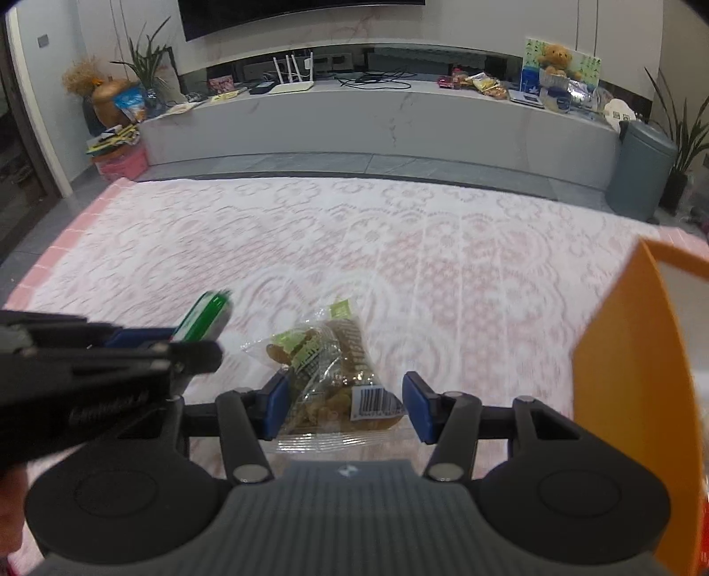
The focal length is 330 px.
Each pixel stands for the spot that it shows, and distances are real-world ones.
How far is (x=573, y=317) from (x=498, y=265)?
86mm

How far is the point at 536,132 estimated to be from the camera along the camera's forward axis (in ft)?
3.440

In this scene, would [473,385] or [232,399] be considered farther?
[473,385]

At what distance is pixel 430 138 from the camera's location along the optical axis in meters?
1.228

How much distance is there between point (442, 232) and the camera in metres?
0.324

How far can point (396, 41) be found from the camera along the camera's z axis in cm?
113.9

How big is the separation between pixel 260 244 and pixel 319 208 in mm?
83

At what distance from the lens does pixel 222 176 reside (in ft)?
4.607

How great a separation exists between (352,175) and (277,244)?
104.5 cm

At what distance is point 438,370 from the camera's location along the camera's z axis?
0.223 metres

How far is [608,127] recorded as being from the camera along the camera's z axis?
90.7 cm

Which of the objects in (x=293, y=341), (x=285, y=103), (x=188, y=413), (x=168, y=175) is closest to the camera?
(x=188, y=413)

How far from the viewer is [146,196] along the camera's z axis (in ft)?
1.506

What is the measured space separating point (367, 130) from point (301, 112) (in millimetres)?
300

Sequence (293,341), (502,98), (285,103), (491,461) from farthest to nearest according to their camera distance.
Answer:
(285,103)
(502,98)
(491,461)
(293,341)

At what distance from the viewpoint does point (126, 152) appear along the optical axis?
146.5cm

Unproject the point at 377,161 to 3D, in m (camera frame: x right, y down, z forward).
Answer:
(0.117, -0.592, 1.327)

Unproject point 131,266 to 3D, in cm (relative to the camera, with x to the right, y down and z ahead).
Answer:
(-26.2, -4.2, 33.8)

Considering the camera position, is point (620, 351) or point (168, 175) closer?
point (620, 351)

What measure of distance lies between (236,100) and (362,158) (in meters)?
0.667

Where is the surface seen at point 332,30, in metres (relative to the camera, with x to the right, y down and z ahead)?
(-0.082, -1.233, 1.149)

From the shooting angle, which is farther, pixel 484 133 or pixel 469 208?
pixel 484 133

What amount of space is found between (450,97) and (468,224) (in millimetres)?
1054
